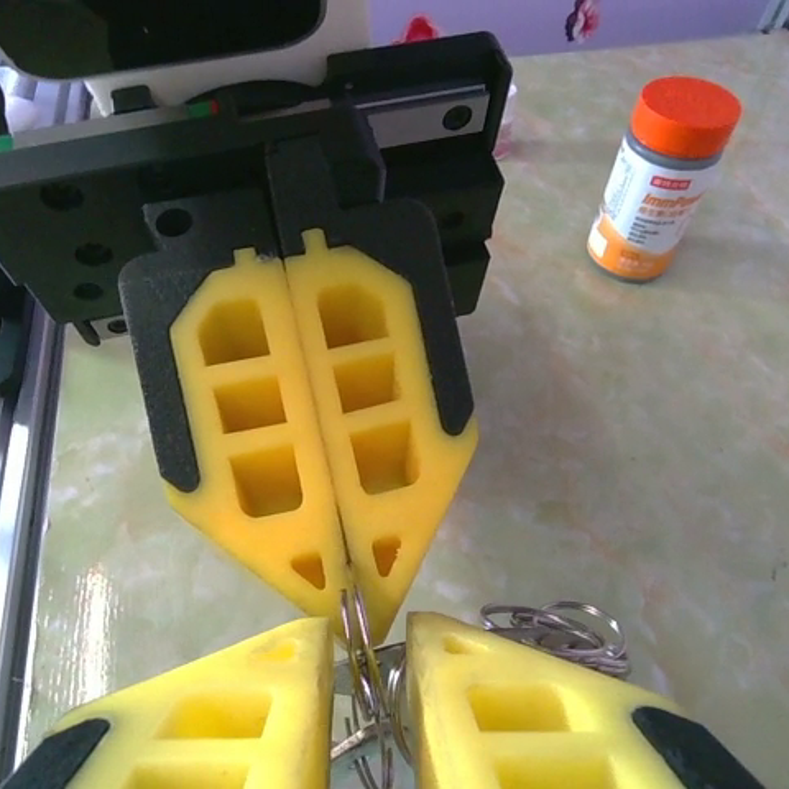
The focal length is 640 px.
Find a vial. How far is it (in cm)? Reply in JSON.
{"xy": [684, 119], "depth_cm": 32.4}
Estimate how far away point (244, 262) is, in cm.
10.2
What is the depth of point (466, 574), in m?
0.29
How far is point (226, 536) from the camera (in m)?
0.10
